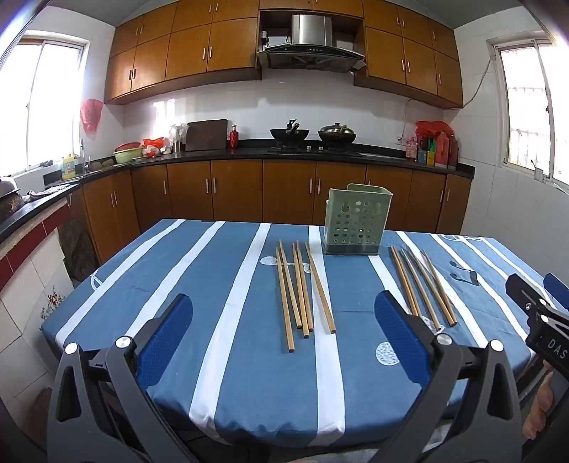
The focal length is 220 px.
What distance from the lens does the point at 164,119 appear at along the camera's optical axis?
6.058 ft

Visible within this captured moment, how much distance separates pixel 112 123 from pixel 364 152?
2.74m

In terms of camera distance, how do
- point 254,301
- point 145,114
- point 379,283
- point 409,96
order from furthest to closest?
point 145,114 → point 409,96 → point 379,283 → point 254,301

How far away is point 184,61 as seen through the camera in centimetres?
131.4

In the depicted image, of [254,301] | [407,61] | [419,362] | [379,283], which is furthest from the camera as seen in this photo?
[407,61]

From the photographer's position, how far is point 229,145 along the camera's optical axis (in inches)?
76.55

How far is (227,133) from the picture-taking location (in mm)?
1917

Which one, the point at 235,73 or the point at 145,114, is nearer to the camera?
the point at 235,73

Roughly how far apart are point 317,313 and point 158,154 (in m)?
2.21

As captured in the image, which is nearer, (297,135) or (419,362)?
(419,362)

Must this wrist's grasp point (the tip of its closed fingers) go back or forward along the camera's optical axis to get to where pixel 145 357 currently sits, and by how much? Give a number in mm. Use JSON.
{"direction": "back", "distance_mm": 70}

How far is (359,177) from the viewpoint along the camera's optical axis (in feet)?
5.04

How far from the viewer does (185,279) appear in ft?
1.19

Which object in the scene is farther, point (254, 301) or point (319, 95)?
point (319, 95)

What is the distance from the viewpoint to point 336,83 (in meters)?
1.73

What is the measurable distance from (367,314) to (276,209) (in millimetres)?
1382

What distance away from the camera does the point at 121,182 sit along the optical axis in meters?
1.39

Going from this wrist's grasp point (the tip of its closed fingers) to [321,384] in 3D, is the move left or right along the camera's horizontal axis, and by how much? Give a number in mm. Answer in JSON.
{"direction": "right", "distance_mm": 41}

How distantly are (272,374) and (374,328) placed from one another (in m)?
0.16

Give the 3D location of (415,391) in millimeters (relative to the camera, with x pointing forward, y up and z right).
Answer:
(167, -184, 151)

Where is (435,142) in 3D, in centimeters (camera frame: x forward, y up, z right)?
(166.9, 88.3, 150.0)

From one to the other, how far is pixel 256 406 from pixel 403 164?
1778 millimetres

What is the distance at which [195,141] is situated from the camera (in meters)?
1.89

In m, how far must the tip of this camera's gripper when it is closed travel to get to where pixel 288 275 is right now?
0.26

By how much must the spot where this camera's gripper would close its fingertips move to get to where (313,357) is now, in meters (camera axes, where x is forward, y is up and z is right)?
(0.100, -0.116, 0.035)

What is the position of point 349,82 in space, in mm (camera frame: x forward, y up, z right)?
(1717, 1456, 635)

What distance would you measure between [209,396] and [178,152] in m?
2.09
